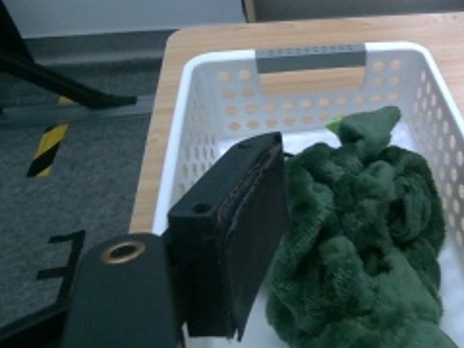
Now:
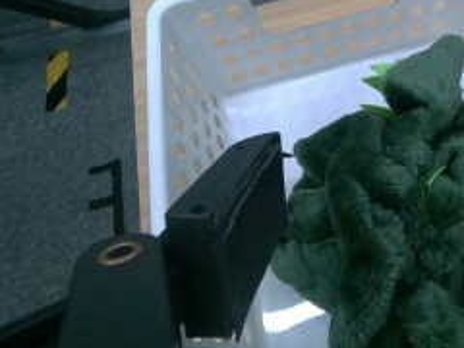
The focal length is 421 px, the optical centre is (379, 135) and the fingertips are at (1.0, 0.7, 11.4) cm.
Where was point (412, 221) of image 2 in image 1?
[339, 192]
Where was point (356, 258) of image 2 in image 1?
[298, 207]
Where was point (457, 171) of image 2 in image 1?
[377, 173]
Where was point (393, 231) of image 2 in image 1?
[325, 195]
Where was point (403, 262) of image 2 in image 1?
[328, 213]
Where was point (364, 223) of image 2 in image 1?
[307, 189]
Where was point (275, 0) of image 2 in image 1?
[274, 72]
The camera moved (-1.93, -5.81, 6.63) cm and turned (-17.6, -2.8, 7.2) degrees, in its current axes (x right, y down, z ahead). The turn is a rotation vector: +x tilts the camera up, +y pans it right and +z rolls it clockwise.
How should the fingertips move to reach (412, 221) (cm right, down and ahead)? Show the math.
Match in image 1: (339, 192)
Lens distortion: small
Without the rotation = (339, 192) rotated by (17.6, 2.8, -7.2) degrees = (359, 65)
Parallax in y = 65 - 221 = -156 px
Pixels from centre = 65 - 135 = -70 px
Depth = (focal length · move down - pixels from centre · move ahead) / parallax = (421 · (-5.81) - (-70) · 6.63) / (-156) = (-2446.01 - (-464.1)) / (-156) = -1981.91 / (-156) = 12.7 cm
Right of the camera = (x - centre x) · depth / focal length = (412 - 379) · 12.7 / 421 = 1.0 cm
Down from the camera = (y - centre y) · depth / focal length = (221 - 135) · 12.7 / 421 = 2.6 cm
Offset = (right, down, depth) - fingertips = (1.0, 2.6, 12.7) - (1.0, 0.7, 11.4) = (0.0, 1.9, 1.3) cm
Between the fingers? no
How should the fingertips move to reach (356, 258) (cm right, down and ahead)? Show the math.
Match in image 1: (298, 207)
Lens distortion: small
Without the rotation = (298, 207) rotated by (17.6, 2.8, -7.2) degrees = (321, 85)
Parallax in y = 85 - 258 = -173 px
Pixels from centre = 85 - 135 = -50 px
Depth = (focal length · move down - pixels from centre · move ahead) / parallax = (421 · (-5.81) - (-50) · 6.63) / (-173) = (-2446.01 - (-331.5)) / (-173) = -2114.51 / (-173) = 12.2 cm
Right of the camera = (x - centre x) · depth / focal length = (356 - 379) · 12.2 / 421 = -0.7 cm
Down from the camera = (y - centre y) · depth / focal length = (258 - 135) · 12.2 / 421 = 3.6 cm
Offset = (right, down, depth) - fingertips = (-0.7, 3.6, 12.2) - (1.0, 0.7, 11.4) = (-1.7, 2.9, 0.8) cm
Between the fingers? no
